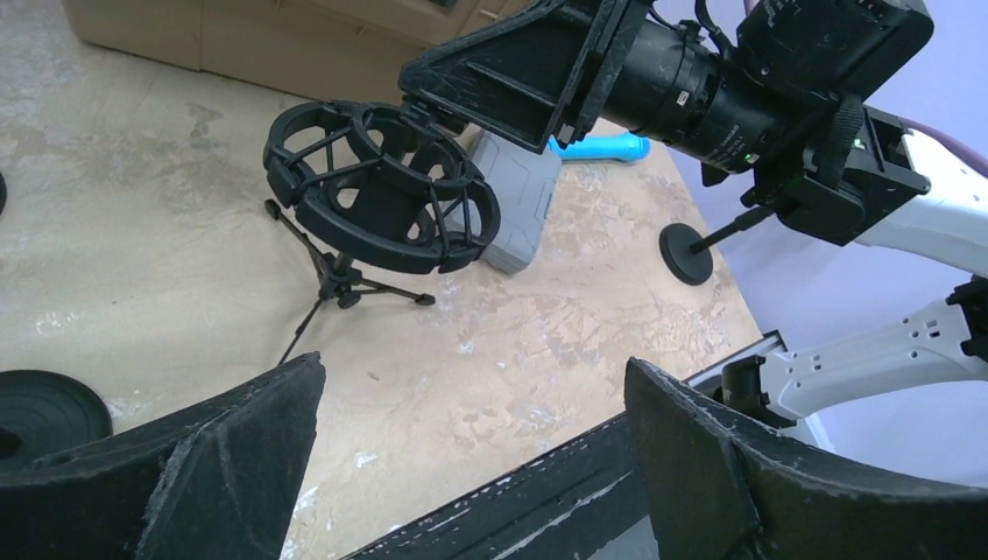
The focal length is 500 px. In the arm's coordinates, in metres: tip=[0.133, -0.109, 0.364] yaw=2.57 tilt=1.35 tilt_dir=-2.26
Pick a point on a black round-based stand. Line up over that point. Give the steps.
Black round-based stand: pixel (53, 411)
Spot straight below the gripper: (295, 481)
Error right in the image ≈ -0.175 m
Error up in the image ≈ 0.037 m
Image right, in the arm's axes = (cos(yaw), sin(yaw)) = (cos(2.57), sin(2.57)) = (-0.841, 0.541)
Image up, in the arm's axes = (-sin(yaw), cos(yaw)) = (-0.541, -0.841)
Move = error right · image right + error up · image up = -0.175 · (-0.841, 0.541) + 0.037 · (-0.541, -0.841) = (0.127, -0.126) m
New position = tip + move = (0.133, -0.109) + (0.127, -0.126) = (0.260, -0.235) m
Length of the move = √(0.127² + (-0.126)²) = 0.179 m
Already lined up (within 0.02 m)? 0.179 ≥ 0.02, so no
